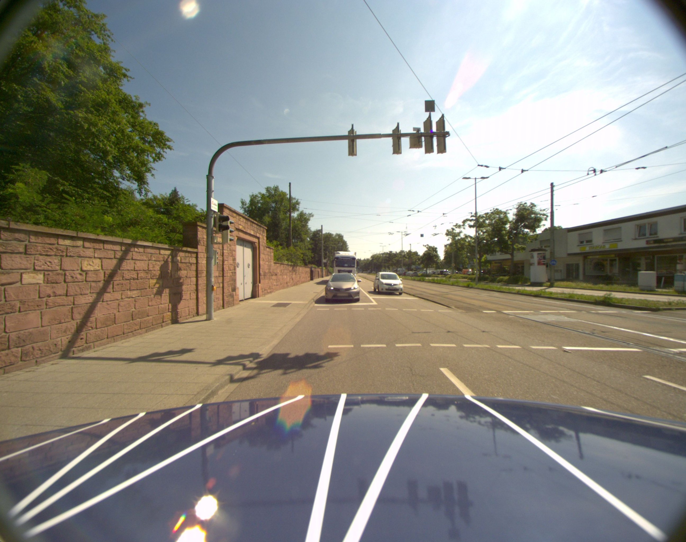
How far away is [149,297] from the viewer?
5.74 metres

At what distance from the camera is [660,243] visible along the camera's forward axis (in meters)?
22.0

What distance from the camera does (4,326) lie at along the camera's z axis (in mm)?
3314

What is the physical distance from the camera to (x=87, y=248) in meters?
4.38

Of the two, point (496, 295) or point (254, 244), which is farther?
point (496, 295)

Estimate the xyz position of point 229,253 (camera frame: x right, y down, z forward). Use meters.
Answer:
(-4.51, -0.79, 9.49)

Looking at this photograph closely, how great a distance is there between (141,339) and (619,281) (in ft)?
123

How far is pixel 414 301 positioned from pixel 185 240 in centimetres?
1115

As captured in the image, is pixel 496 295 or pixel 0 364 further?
pixel 496 295

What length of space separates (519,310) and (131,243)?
1368 cm

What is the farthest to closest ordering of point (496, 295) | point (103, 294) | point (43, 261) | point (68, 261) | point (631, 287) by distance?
point (631, 287)
point (496, 295)
point (103, 294)
point (68, 261)
point (43, 261)

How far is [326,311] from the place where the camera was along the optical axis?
9.98 metres

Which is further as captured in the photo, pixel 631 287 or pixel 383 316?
pixel 631 287

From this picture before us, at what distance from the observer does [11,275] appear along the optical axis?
3376mm

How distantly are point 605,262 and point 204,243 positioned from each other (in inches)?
1746

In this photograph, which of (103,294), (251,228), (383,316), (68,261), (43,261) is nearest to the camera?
(43,261)

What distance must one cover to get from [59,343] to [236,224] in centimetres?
697

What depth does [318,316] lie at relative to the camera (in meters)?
8.89

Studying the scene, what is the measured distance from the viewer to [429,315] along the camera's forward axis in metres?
9.10

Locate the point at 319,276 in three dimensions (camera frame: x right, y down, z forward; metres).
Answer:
(-4.56, 0.56, 43.48)

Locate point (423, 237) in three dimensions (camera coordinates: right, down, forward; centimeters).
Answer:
(844, -388, 2568)

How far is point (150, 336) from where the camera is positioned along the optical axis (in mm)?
5753

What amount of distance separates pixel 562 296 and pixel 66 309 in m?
18.7
